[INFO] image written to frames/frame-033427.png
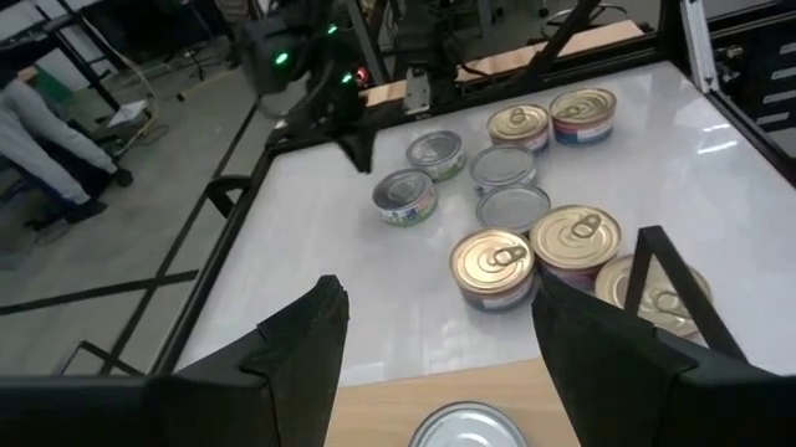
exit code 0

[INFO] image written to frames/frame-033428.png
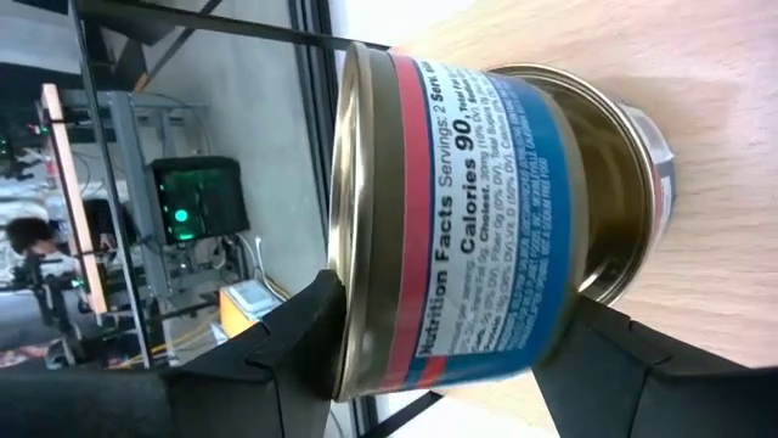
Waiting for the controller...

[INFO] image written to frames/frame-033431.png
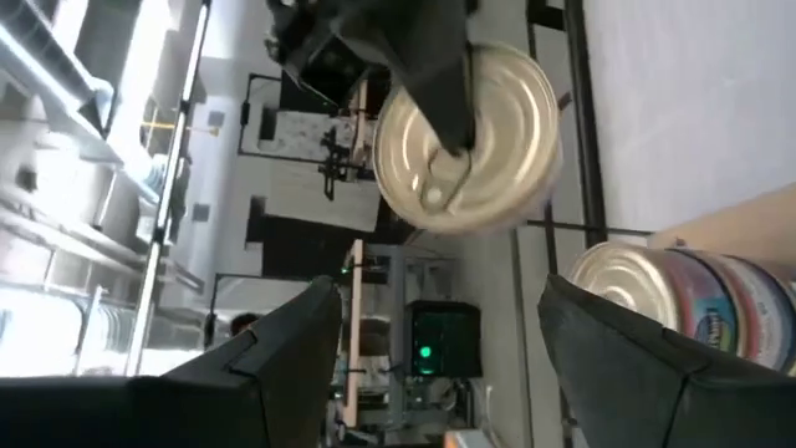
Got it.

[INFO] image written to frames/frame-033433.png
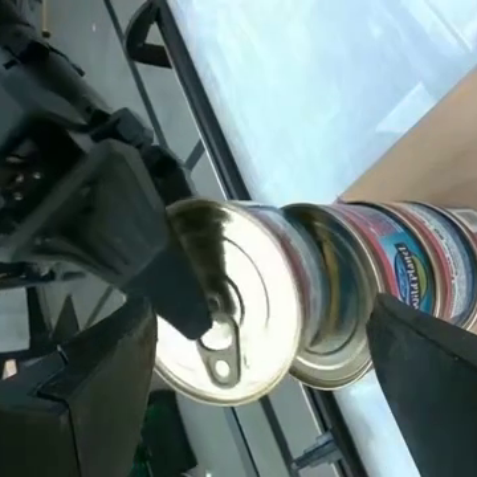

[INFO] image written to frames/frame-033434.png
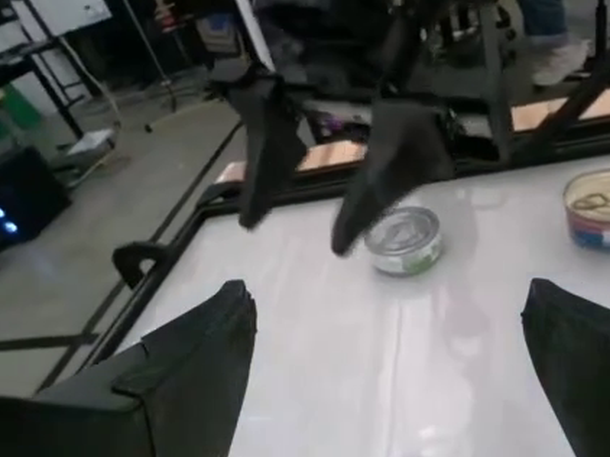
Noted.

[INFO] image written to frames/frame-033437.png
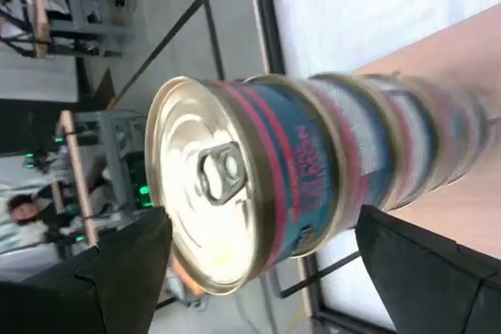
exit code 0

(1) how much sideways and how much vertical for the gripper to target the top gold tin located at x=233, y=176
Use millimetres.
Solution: Jog 11 mm to the left and 20 mm up.
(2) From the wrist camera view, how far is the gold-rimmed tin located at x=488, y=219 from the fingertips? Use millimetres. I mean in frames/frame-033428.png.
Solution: It's 44 mm.
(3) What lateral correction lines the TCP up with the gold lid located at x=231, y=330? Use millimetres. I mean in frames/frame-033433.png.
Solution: Looks like 7 mm to the left.
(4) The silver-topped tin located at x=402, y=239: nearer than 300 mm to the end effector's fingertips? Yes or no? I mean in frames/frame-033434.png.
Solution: no
